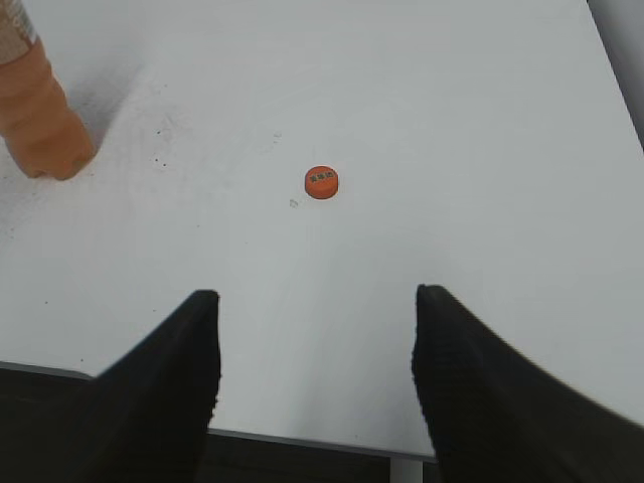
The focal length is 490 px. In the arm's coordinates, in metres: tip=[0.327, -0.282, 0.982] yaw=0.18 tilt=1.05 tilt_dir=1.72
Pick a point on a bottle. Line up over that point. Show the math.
Bottle: pixel (47, 140)
Where the gripper would land: (293, 477)
Gap right in the image ≈ -0.200 m
Gap up in the image ≈ 0.238 m
Image right, in the arm's axes = (cos(yaw), sin(yaw)) = (cos(0.18), sin(0.18)) = (0.984, 0.179)
Image up, in the arm's axes = (-sin(yaw), cos(yaw)) = (-0.179, 0.984)
Move = gap right · image right + gap up · image up = -0.200 · (0.984, 0.179) + 0.238 · (-0.179, 0.984) = (-0.239, 0.198) m
Goal = tip + move = (0.327, -0.282) + (-0.239, 0.198) = (0.088, -0.084) m
Length of the move = √((-0.239)² + 0.198²) = 0.310 m
Already lined up (within 0.02 m)? 0.310 ≥ 0.02, so no
